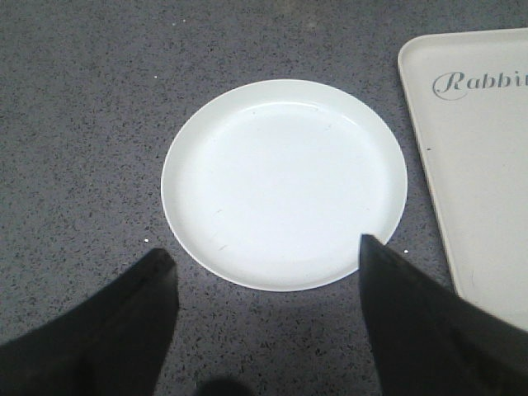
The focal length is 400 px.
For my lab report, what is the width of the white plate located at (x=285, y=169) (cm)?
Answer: About 18.3 centimetres.
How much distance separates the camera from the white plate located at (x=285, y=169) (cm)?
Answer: I'd estimate 32.9 centimetres.
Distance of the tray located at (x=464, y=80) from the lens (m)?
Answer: It's 0.362 metres away.
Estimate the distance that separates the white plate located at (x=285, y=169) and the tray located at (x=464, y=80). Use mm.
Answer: It's about 183 millimetres.
